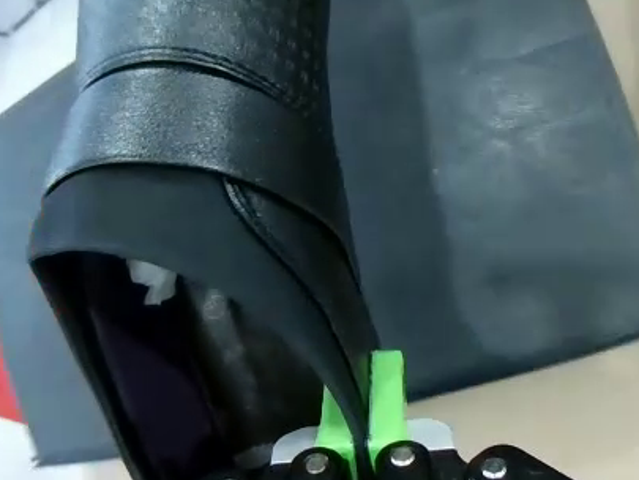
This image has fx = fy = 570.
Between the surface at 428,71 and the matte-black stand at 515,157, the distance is 58 mm.
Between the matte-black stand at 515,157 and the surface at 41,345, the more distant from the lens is the surface at 41,345.
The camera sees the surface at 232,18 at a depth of 126 mm.
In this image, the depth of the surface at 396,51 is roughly 264 mm.
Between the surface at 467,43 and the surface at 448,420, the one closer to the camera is the surface at 467,43.
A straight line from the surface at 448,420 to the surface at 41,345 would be 274 mm long.
